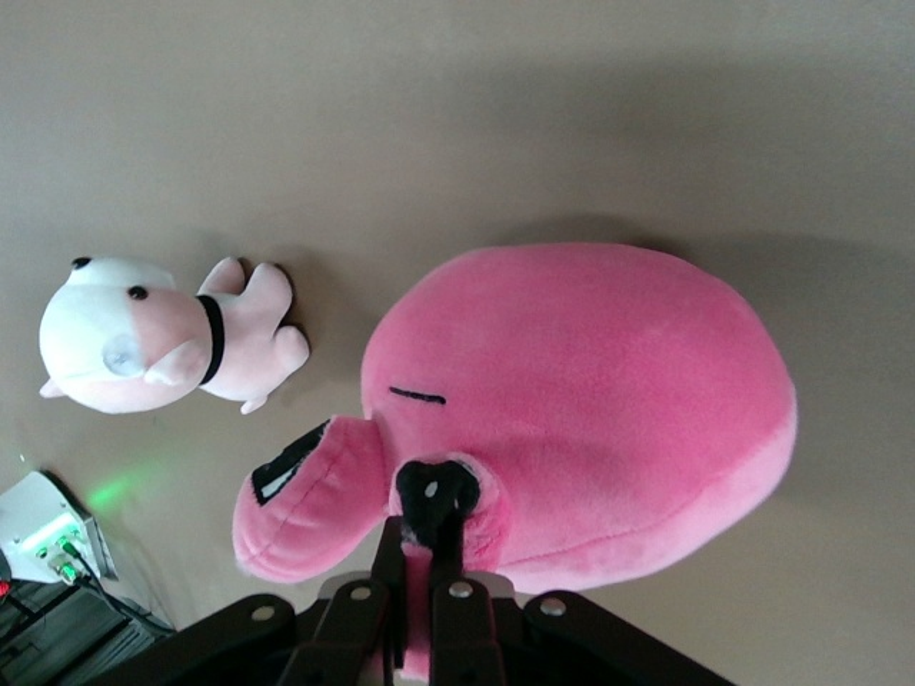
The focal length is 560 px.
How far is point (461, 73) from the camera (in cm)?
32.5
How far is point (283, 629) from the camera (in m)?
0.107
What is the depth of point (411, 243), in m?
0.392
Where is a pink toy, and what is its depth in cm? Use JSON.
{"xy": [608, 392], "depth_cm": 18.7}
